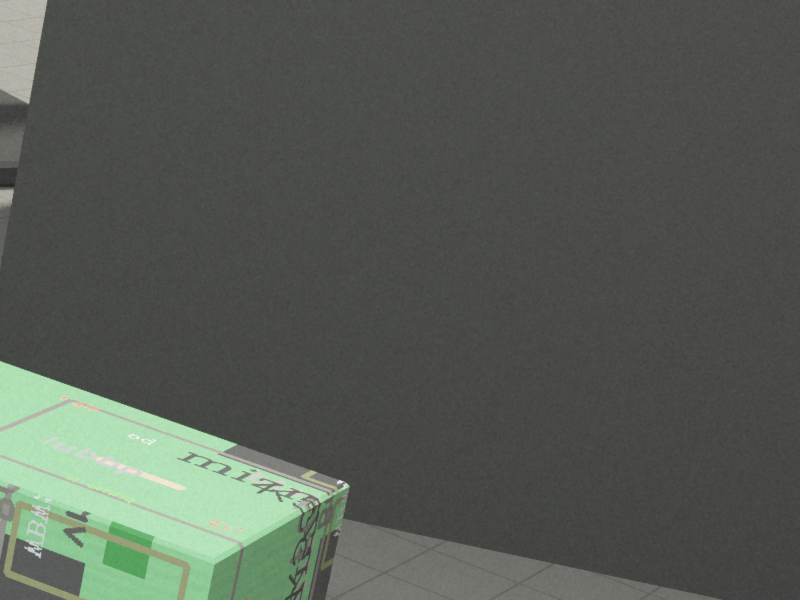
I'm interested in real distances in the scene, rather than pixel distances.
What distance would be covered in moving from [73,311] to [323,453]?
3.07 inches

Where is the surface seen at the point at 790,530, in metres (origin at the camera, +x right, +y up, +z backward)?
(0.106, -0.063, -0.775)

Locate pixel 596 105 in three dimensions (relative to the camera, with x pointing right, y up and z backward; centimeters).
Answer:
(5.2, 5.1, -74.6)

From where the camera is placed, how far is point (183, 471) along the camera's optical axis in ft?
1.862

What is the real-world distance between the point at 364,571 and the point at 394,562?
1.3 centimetres

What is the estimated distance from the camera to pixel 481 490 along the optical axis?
776mm

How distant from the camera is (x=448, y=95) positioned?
29.40 inches

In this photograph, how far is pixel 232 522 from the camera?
0.546 m

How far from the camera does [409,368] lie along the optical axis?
0.767 m

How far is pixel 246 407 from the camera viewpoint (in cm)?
77.3

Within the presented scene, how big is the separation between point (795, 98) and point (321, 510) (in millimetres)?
229

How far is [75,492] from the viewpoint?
544mm

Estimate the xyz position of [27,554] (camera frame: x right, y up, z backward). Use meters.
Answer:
(-0.071, -0.049, -0.542)

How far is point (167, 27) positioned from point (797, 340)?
0.613 ft

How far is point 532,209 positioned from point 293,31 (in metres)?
0.079

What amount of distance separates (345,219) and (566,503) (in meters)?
0.099

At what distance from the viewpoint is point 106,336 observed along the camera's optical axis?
0.769 metres

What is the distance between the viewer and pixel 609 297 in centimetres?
75.9
